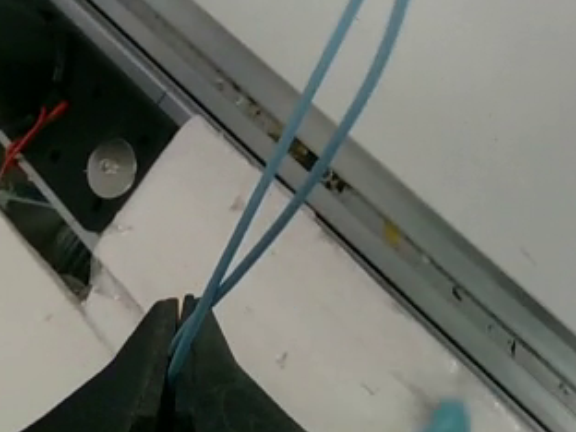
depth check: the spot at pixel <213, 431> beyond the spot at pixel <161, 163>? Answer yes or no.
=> no
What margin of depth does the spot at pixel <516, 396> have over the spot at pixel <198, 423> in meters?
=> 0.188 m
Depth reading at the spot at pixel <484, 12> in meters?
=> 0.287 m
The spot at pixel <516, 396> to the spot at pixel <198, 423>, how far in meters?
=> 0.214 m
